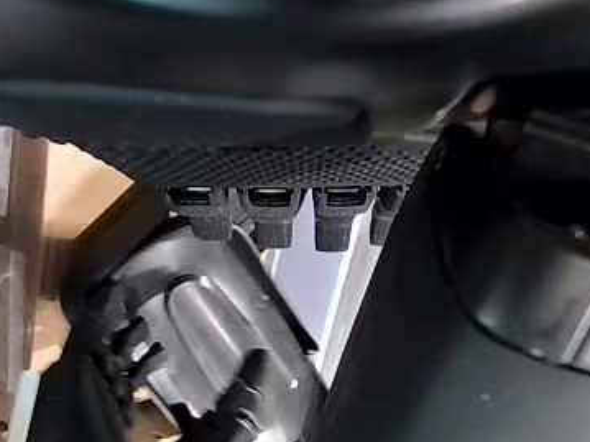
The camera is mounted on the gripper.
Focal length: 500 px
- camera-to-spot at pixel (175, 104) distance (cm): 5.6
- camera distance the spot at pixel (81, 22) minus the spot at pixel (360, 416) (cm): -2.2
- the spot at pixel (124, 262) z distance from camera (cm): 38.9
